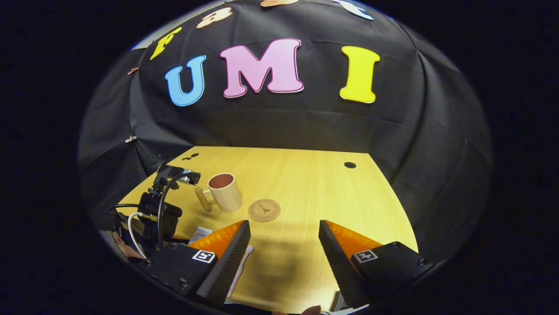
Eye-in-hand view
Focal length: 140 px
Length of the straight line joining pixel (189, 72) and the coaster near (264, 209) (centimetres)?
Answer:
They're about 80.3 cm apart.
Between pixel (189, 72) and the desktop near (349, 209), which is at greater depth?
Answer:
Pixel (189, 72), it's more distant.
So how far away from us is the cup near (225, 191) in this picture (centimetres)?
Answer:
Around 32.1 cm.
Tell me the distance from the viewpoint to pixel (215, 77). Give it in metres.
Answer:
Looks like 0.504 m.
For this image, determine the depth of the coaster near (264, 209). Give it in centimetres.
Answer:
Depth: 34.8 cm.
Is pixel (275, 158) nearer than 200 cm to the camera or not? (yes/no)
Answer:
yes
